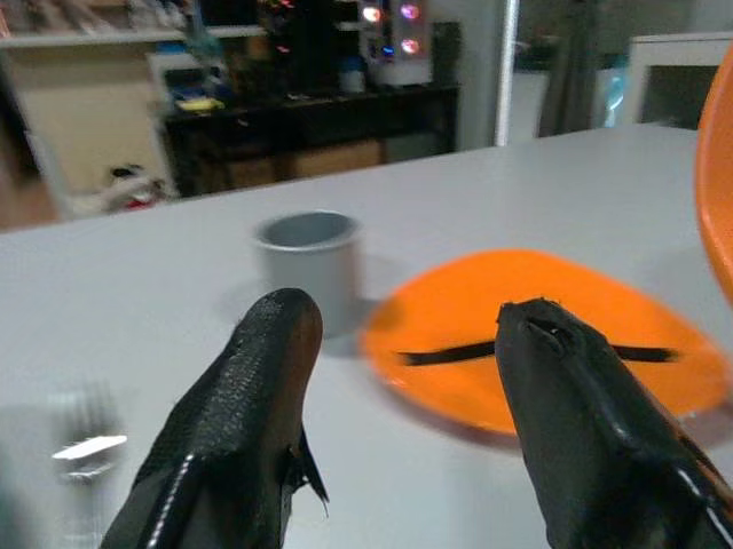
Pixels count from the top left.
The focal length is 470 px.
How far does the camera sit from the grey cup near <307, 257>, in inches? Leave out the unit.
12.8

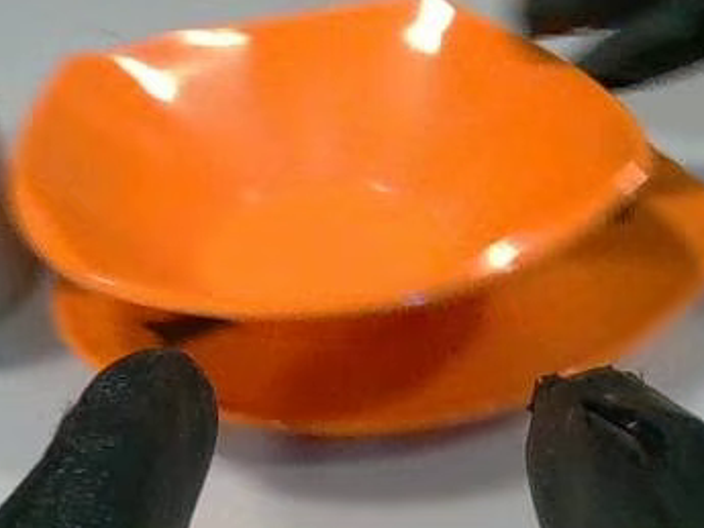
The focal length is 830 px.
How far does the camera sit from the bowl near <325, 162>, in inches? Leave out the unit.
13.0

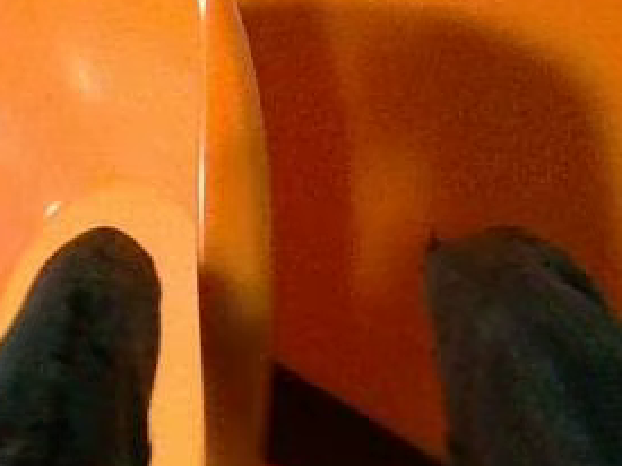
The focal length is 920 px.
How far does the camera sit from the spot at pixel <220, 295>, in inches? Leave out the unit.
4.0

